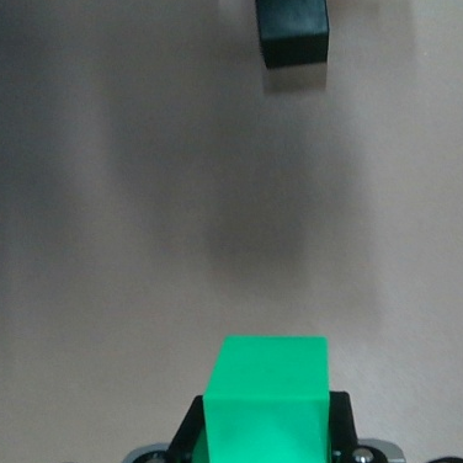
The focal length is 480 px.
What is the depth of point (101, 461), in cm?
26.2
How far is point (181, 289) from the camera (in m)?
0.266
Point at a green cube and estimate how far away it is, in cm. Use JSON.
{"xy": [267, 393], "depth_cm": 12.9}
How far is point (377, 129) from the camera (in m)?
0.268
